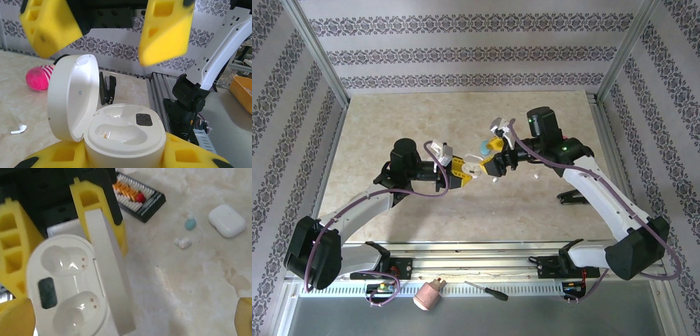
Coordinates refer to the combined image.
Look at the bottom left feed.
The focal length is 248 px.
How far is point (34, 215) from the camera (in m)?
0.18
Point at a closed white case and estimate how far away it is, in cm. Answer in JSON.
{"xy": [227, 221], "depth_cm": 40.5}
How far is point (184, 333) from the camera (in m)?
0.34
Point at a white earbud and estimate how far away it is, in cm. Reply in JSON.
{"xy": [183, 243], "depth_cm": 41.3}
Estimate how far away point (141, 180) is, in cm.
54.5
